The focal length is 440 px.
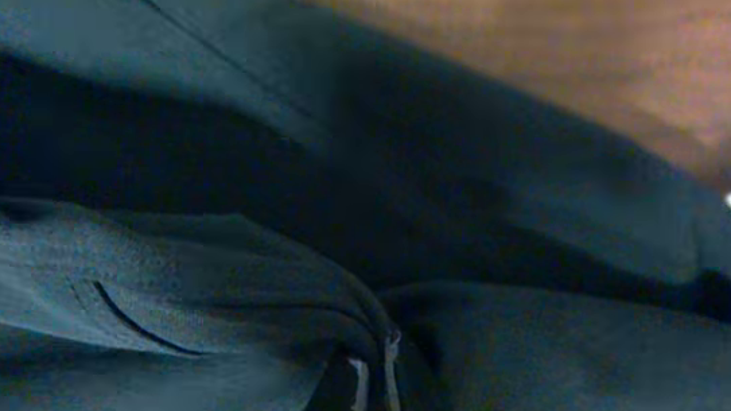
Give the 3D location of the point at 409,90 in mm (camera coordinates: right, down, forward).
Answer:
(11, -28, 106)

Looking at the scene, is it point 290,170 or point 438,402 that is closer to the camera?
point 438,402

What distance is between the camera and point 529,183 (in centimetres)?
11.3

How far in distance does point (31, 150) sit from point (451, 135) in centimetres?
10.0

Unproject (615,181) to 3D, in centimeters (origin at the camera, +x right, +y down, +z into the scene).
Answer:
(6.6, -0.6, 11.4)

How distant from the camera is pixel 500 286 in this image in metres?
0.12

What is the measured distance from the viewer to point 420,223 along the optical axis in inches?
4.39

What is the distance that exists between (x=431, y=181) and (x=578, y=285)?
52 millimetres

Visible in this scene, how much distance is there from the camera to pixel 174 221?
0.347 ft

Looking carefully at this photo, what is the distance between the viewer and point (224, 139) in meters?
0.10

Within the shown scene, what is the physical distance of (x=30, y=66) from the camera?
0.328 ft

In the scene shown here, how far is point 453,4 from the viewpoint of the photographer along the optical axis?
0.11 metres

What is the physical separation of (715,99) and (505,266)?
7.3 centimetres

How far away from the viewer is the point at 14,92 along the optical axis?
0.331 feet

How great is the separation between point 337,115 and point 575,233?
0.232ft

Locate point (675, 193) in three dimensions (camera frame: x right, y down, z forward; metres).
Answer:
(0.083, -0.003, 0.115)

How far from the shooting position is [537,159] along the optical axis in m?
0.11

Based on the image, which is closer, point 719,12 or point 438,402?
point 438,402

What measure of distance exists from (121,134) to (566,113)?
110mm

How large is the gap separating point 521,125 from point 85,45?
0.344 feet

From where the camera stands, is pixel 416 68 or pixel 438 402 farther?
pixel 416 68
